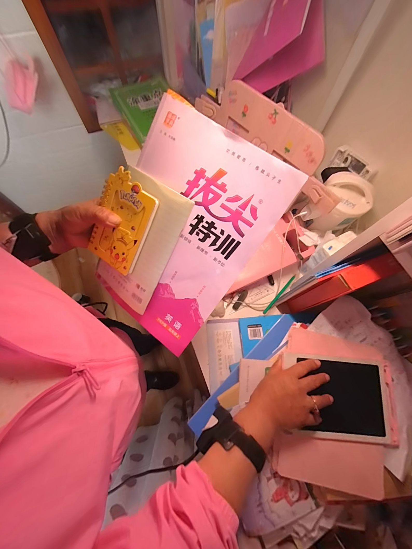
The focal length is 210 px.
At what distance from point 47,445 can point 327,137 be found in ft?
2.797

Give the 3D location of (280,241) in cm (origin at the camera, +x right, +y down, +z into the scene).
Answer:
(19.8, -8.7, 54.9)

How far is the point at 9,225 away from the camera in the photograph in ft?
1.007

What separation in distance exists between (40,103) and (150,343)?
1.170 metres

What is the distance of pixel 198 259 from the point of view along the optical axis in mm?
292

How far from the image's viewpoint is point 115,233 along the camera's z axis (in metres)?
0.303

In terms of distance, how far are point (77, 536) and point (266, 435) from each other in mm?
239

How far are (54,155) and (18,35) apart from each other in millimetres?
504

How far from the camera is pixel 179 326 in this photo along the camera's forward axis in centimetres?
31.8

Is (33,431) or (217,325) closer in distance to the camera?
(33,431)

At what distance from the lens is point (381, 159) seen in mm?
511

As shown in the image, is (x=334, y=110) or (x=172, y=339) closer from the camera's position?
(x=172, y=339)

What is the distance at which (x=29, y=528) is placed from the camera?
0.139 m

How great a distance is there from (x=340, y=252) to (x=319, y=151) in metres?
0.216

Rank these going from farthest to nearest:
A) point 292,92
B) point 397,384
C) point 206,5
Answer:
1. point 292,92
2. point 206,5
3. point 397,384

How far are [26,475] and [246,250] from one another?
0.917ft

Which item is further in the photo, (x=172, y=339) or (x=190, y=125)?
(x=172, y=339)

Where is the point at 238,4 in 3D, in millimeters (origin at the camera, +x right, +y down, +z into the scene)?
(83, -680, 521)

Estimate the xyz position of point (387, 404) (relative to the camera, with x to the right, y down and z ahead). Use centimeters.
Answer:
(34.5, 24.8, 39.5)

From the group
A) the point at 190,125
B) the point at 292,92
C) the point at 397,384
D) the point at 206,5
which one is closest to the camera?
the point at 190,125

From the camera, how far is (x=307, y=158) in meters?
0.435

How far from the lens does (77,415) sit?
0.198 meters

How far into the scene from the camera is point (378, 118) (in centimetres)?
48.1
